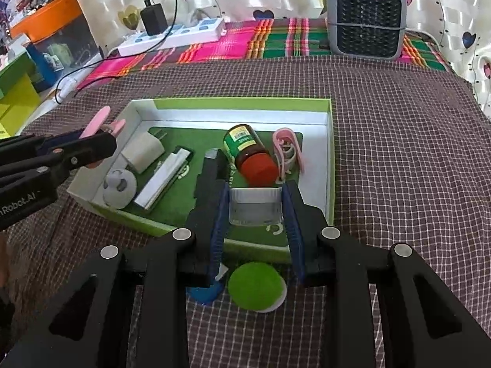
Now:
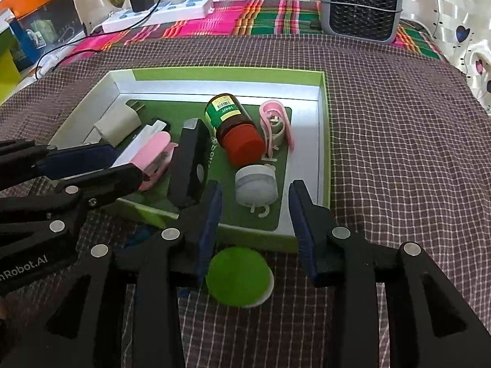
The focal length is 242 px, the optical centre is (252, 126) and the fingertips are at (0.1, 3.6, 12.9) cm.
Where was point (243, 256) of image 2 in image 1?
[260, 269]
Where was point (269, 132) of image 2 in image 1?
[282, 158]
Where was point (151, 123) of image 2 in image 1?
[175, 151]
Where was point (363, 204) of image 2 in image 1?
[366, 221]
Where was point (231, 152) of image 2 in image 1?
[249, 178]
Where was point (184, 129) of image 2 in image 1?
[205, 158]
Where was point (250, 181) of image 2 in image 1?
[265, 202]
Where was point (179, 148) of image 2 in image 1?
[202, 175]
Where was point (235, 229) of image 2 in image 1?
[253, 246]
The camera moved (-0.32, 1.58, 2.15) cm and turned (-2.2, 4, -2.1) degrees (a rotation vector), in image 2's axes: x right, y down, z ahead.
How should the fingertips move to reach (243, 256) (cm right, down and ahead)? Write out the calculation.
Match in image 1: (260, 269)
Lens distortion: too large to triangulate
Depth ≈ 11.3 cm
Right of the camera ≈ -0.5 cm
Down from the camera ≈ 6.8 cm
Offset = (right, down, depth) - fingertips = (-0.5, 6.8, 11.3) - (0.1, 3.6, 12.9) = (-0.6, 3.2, -1.6) cm
Between the fingers? no
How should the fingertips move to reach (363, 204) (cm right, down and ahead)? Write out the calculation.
Match in image 1: (366, 221)
Lens distortion: too large to triangulate
Depth ≈ 15.3 cm
Right of the camera ≈ 7.9 cm
Down from the camera ≈ 5.5 cm
Offset = (right, down, depth) - fingertips = (7.9, 5.5, 15.3) - (0.1, 3.6, 12.9) = (7.8, 1.9, 2.4) cm
Between the fingers? no
